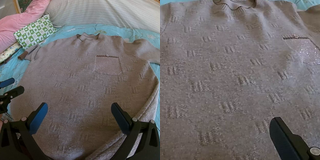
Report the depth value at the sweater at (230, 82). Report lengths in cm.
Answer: 21.9 cm
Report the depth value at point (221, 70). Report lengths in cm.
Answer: 23.4 cm
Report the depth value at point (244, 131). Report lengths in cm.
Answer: 17.3 cm
